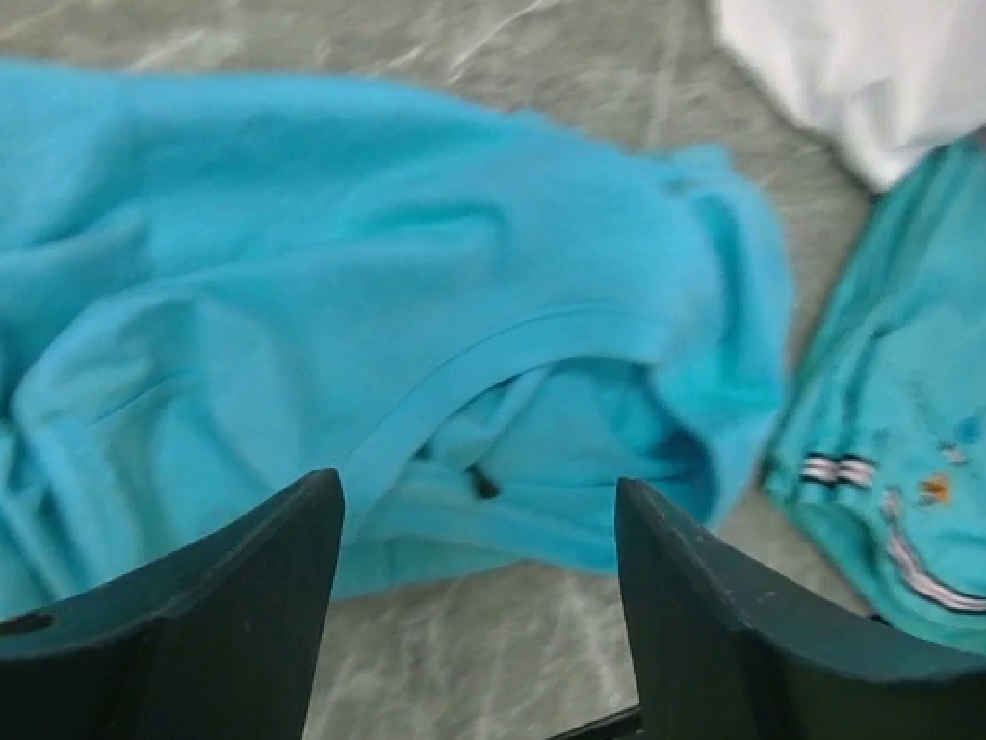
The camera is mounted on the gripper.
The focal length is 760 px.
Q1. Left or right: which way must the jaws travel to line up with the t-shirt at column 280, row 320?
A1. left

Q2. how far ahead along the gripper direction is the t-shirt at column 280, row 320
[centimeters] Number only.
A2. 9.1

